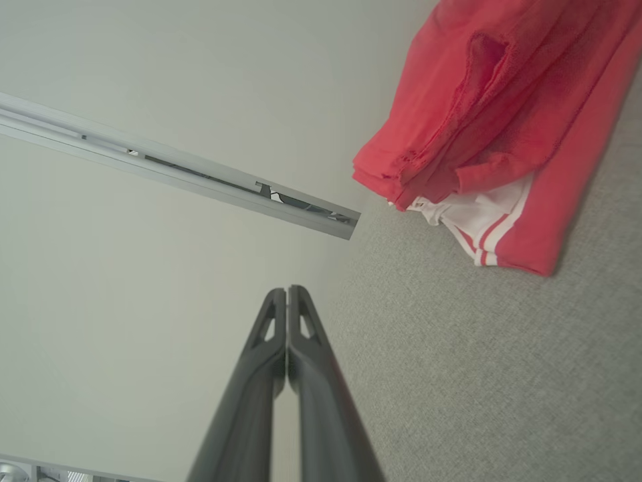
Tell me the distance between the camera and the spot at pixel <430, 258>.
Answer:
~272 millimeters
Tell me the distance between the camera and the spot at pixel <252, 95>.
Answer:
~669 millimeters
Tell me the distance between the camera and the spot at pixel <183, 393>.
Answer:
~822 millimeters
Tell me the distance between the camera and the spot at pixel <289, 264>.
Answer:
~786 millimeters
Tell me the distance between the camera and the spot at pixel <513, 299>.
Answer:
~194 millimeters
